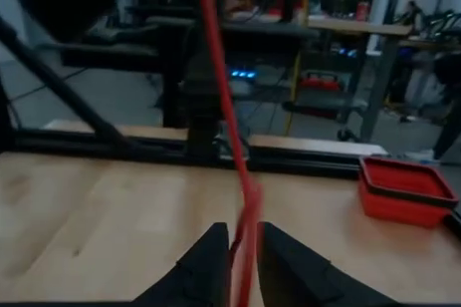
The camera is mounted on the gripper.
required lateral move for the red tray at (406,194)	right
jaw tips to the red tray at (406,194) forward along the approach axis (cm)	29.3
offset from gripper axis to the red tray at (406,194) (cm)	right by 24.5, then down by 11.0
